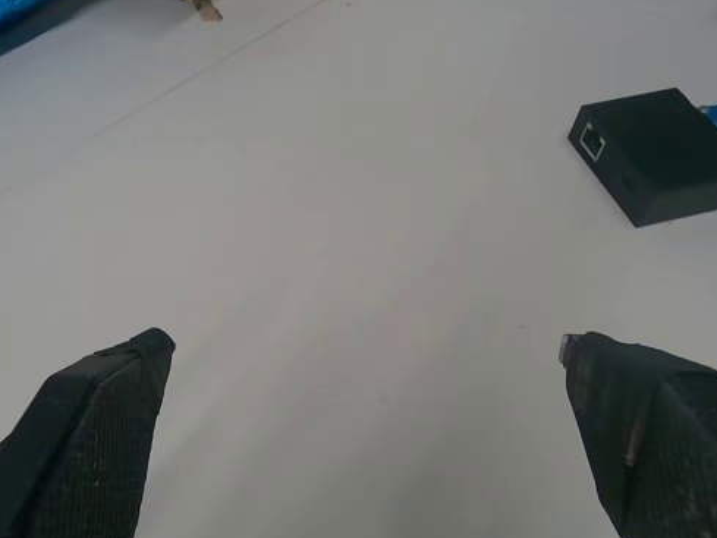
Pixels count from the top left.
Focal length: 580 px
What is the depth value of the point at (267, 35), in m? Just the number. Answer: 0.322
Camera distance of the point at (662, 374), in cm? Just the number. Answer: 7.6
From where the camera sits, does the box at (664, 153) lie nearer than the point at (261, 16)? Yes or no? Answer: yes
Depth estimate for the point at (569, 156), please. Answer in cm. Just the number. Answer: 25.4
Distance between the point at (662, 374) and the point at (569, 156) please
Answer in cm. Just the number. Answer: 19.5
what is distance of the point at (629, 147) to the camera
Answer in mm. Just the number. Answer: 230
